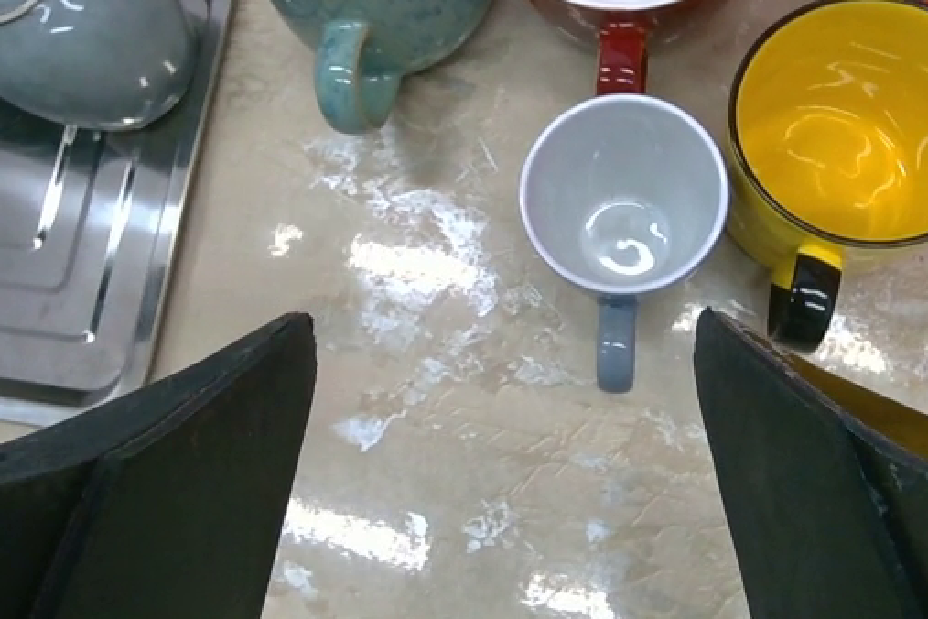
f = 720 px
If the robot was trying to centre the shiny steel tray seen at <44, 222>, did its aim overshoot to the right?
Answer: yes
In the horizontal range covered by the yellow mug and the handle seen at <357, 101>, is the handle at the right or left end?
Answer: left
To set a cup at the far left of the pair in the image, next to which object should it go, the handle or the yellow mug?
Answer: the handle
